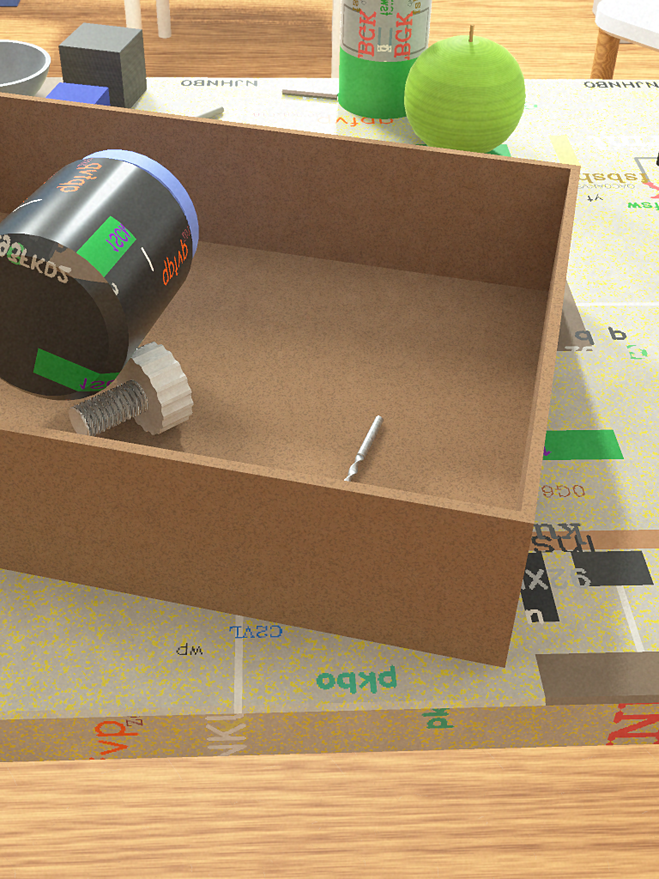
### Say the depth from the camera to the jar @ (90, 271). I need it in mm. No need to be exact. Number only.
430

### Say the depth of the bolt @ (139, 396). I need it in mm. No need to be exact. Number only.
491

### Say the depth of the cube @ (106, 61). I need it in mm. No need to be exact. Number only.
741

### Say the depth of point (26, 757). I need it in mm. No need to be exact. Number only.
411

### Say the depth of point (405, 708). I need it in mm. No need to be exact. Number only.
403

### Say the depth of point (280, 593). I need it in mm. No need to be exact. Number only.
418

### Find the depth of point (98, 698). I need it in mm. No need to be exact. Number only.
401

